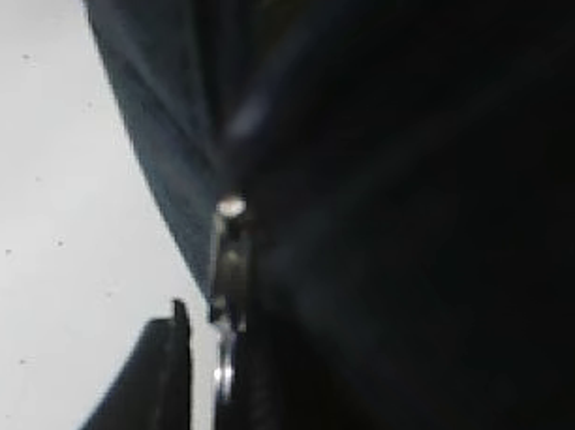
### Depth of pixel (115, 282) from the viewer (millimeters)? No need to be exact. Tell me briefly.
I'd say 194 mm.

### Measure the straight-line distance from pixel (138, 288) to pixel (333, 427). In millimeters, please. No need to be exact. Tell me briefly.
Roughly 108 mm.

### Depth estimate for pixel (333, 427), please. In millimeters, please. No need to be exact. Tell me briefly.
Approximately 90 mm.

### Depth to pixel (98, 378), please. In millimeters, please. No need to be exact. Tell me briefly.
183 mm, roughly.

### How far away does pixel (79, 273) sit from the point where this was shot (millimeters)? No need to be exact. Tell me briefly.
Approximately 197 mm.

### Say whether pixel (62, 19) is located less than 400 mm from the camera that shot this. Return a boolean.
true

